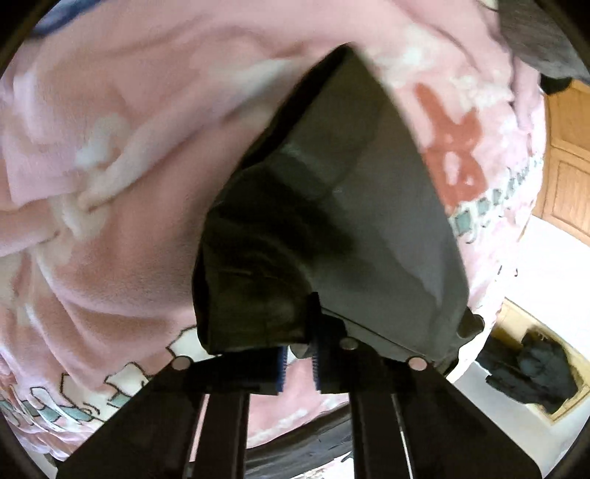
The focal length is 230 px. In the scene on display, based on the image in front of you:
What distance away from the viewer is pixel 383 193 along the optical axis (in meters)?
0.133

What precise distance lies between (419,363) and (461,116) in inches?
9.12

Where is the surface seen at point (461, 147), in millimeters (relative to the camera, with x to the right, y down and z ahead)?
(169, -99, 172)

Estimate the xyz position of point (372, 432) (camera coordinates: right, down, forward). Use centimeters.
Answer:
(1.9, 4.8, 4.1)

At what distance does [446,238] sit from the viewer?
0.195m

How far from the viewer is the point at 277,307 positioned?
0.091 meters

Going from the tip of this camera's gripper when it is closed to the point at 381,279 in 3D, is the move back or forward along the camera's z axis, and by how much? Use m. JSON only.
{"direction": "forward", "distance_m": 0.030}

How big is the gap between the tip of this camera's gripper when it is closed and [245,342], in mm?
55

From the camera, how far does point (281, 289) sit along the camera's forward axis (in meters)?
0.097

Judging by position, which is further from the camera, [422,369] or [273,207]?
[273,207]

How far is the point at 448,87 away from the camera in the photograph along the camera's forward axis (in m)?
0.138

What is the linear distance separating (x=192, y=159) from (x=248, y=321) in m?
0.073

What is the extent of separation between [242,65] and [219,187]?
60 mm

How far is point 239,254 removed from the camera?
0.317 feet

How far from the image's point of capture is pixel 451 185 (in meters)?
0.180

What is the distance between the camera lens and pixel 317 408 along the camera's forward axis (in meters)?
0.236

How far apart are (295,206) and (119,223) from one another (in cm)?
8.8

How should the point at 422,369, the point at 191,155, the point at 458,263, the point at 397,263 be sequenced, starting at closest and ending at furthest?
the point at 422,369, the point at 191,155, the point at 397,263, the point at 458,263

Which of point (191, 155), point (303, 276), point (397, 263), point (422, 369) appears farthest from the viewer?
point (397, 263)

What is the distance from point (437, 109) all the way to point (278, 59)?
0.145 m

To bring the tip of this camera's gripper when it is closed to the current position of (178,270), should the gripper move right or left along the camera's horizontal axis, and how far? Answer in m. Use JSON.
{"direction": "left", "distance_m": 0.059}

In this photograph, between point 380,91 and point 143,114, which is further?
point 380,91

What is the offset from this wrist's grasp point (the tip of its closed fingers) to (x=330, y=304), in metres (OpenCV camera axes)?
(0.022, 0.005, 0.015)

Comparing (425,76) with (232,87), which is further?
(425,76)

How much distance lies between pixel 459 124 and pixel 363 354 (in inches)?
9.02

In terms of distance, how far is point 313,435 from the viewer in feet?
0.819

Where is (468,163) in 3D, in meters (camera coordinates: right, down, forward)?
(0.187, -0.088, 0.185)
